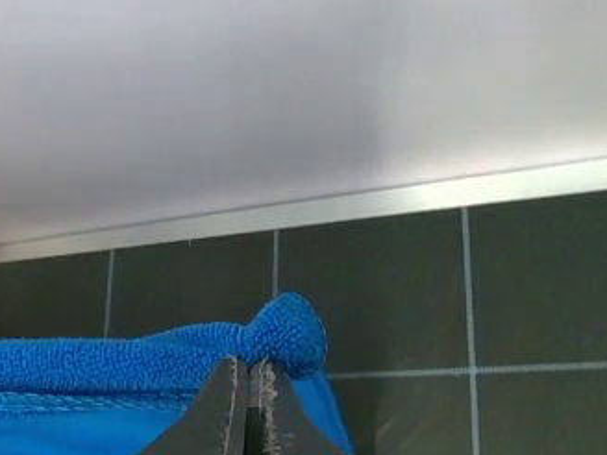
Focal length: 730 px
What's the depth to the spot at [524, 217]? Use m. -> 0.372 metres
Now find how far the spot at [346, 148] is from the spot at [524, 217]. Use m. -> 0.097 metres
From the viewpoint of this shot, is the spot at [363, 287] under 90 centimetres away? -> yes
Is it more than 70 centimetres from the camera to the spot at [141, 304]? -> no
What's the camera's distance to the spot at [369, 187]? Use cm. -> 40.1 centimetres
